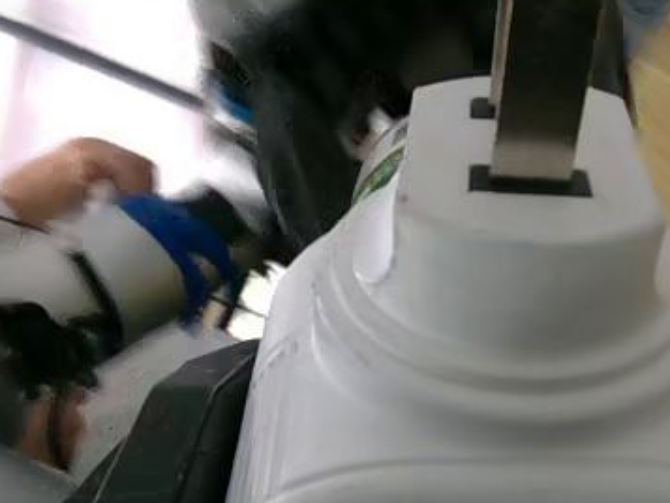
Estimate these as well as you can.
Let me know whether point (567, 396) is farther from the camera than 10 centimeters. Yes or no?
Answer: No
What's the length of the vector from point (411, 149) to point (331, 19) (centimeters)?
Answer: 11.1 centimeters
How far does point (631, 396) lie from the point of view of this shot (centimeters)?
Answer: 6.1 centimeters
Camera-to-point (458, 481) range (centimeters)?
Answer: 5.8 centimeters
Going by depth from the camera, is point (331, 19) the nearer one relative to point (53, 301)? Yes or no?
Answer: Yes
